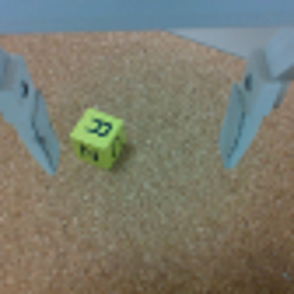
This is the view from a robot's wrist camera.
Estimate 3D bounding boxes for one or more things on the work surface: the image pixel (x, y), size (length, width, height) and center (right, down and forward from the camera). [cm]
- yellow letter cube: [99, 138]; [3.6, 3.5, 3.5]; [-4.2, -0.5, 32.6] cm

